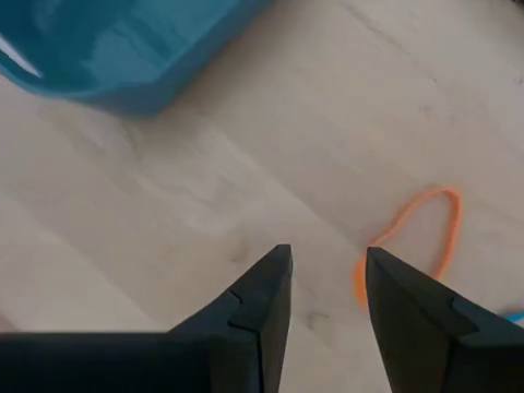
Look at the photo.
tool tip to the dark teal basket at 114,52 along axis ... 10 cm
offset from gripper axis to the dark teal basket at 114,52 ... 11 cm to the left and 6 cm up
